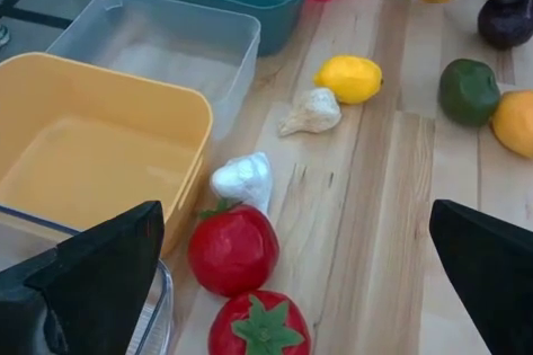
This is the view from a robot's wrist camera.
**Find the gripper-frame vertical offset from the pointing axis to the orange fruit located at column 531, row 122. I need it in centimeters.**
Go 3.1 centimeters down.

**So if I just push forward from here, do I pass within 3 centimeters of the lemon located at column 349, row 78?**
no

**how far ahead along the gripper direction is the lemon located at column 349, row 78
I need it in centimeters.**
Close to 28.0 centimeters.

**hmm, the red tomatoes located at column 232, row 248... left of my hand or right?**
Left, I think.

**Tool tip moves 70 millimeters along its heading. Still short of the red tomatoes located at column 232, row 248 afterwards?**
yes

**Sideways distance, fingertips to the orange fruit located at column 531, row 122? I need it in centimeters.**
I'd say 24.1 centimeters to the right.

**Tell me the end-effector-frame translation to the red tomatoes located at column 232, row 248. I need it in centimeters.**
Shift 3.2 centimeters to the left, 9.1 centimeters down and 11.9 centimeters forward.

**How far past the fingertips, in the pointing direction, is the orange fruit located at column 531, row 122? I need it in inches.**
9.2 inches from the fingertips.

